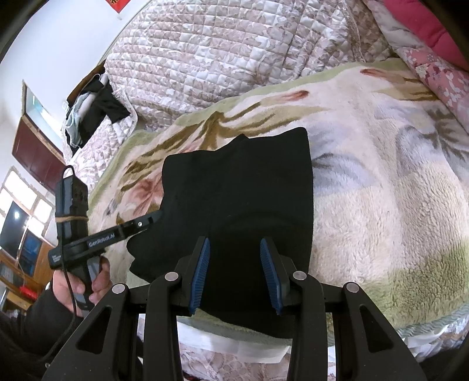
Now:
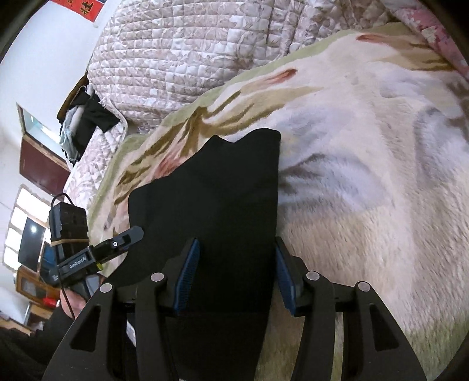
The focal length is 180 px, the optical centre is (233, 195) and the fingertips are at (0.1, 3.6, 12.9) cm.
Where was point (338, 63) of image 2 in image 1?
[343, 90]
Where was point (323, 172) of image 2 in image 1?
[333, 165]
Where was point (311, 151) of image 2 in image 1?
[322, 151]
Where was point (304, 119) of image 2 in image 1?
[316, 130]
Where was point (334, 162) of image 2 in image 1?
[340, 159]
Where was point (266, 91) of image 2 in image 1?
[285, 106]
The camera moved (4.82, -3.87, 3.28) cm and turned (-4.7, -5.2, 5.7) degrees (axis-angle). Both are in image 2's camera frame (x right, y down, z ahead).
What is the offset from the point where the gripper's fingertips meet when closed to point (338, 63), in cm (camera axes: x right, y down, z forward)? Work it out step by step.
Same point in image 1: (343, 90)
Lens distortion: too large to triangulate
Depth ≈ 16.1 cm
Right of the camera ≈ 14.1 cm
Down from the camera ≈ -17.9 cm
From the fingertips = (right, down, depth) - fingertips = (14.1, -17.9, 16.1) - (0.1, 3.6, 12.9) = (14.0, -21.5, 3.2) cm
Is that point where the fingertips would close? no
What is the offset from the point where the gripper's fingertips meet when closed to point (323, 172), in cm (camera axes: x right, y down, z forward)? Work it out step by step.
Same point in image 1: (333, 165)
Lens distortion: too large to triangulate
Depth ≈ 11.9 cm
Right of the camera ≈ 6.6 cm
Down from the camera ≈ -1.7 cm
From the fingertips = (right, down, depth) - fingertips = (6.6, -1.7, 11.9) - (0.1, 3.6, 12.9) = (6.5, -5.3, -1.0) cm
Is that point where the fingertips would close? no
